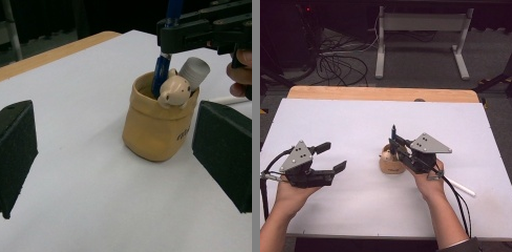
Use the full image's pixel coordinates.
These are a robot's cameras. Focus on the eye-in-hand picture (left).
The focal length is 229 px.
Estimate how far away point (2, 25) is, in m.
1.690
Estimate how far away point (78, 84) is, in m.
0.411
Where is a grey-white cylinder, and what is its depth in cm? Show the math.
Pixel: (195, 70)
Opposite edges: (183, 64), (203, 79)
Span in pixels = √((203 − 183)² + (79 − 64)²) = 25 px
Actual span ≈ 2.5 cm
Distance from the camera = focal length × actual span ÷ span in pixels = 229 × 2.5 ÷ 25 = 22.9 cm
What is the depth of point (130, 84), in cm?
41.0
